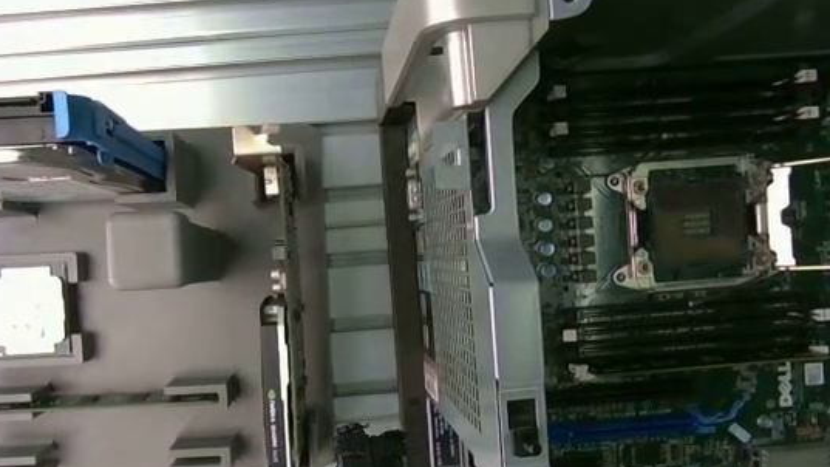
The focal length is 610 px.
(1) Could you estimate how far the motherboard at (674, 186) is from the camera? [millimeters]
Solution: 354 millimeters.
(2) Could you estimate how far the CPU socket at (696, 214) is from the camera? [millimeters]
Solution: 354 millimeters.
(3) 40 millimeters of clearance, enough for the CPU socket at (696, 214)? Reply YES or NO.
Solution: NO.
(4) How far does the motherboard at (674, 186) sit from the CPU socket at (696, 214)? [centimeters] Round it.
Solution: 2 centimeters.
